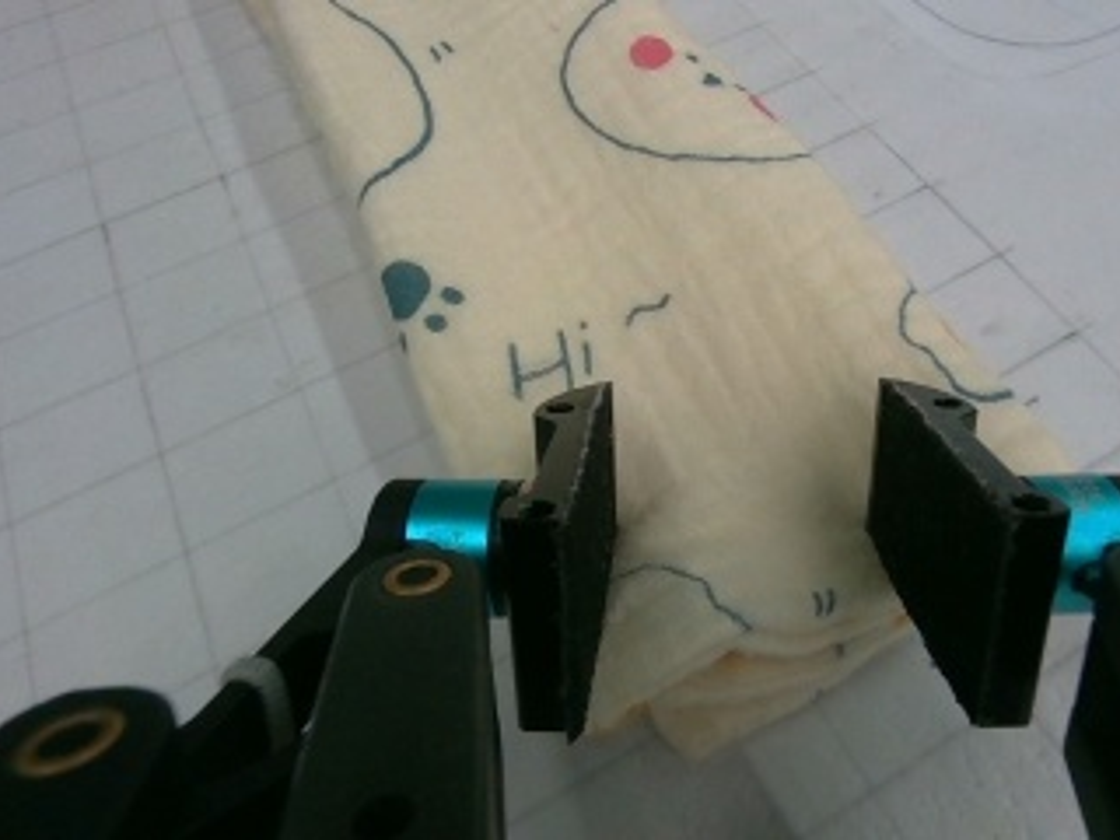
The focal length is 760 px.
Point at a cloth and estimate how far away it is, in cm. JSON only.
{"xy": [621, 239], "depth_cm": 12.4}
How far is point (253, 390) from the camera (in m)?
0.128
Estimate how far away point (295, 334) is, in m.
0.133
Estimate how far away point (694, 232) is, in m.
0.120
